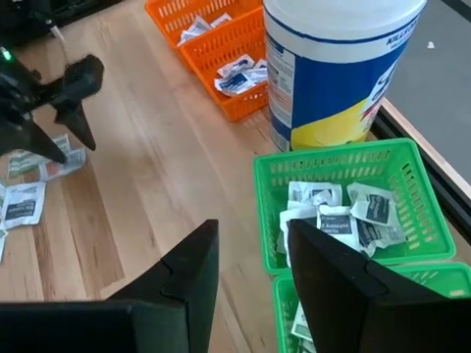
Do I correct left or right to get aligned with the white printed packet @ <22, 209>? left
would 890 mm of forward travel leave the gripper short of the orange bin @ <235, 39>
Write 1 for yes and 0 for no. 0
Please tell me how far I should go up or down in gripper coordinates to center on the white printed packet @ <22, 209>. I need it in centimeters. 11.7 cm down
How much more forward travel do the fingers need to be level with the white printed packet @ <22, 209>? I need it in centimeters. 24.6 cm
